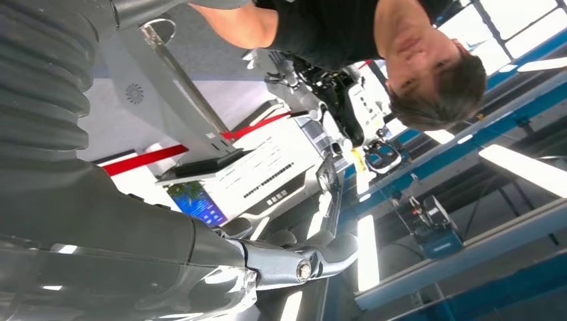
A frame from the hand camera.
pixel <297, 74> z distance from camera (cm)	200.9
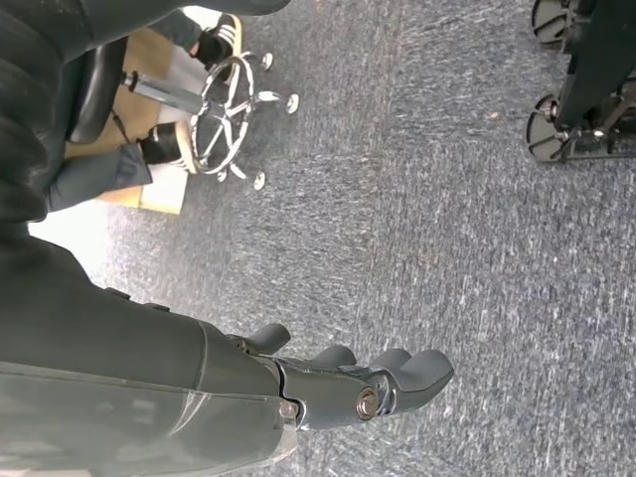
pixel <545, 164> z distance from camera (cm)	65.2
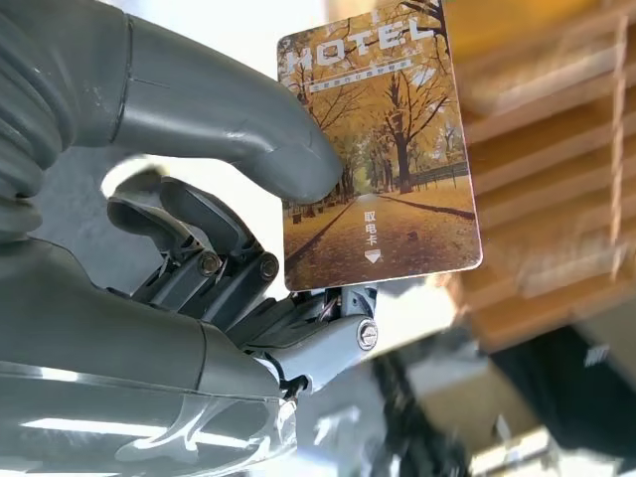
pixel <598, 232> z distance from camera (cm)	24.7
